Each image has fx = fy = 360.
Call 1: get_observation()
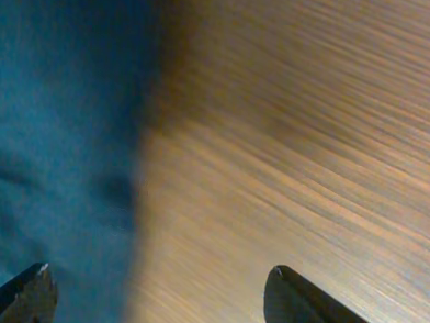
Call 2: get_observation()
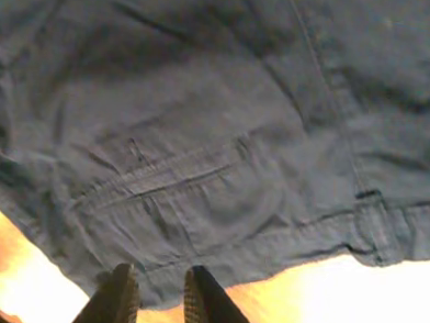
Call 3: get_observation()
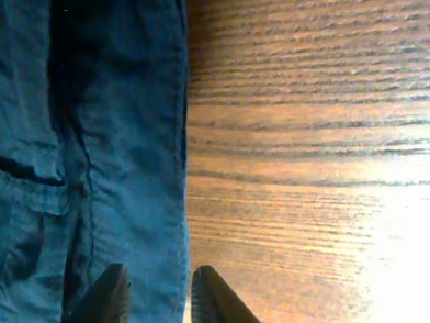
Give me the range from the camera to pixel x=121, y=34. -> Around 108 millimetres.
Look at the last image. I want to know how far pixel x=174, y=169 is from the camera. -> Around 122 millimetres.
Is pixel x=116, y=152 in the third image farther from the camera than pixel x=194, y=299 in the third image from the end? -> Nope.
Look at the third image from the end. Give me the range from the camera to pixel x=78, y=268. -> Around 171 millimetres.
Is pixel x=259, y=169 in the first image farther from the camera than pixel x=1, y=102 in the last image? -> Yep.
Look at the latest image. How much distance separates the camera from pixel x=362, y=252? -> Around 131 millimetres.
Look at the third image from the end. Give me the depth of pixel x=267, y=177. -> Around 154 millimetres.
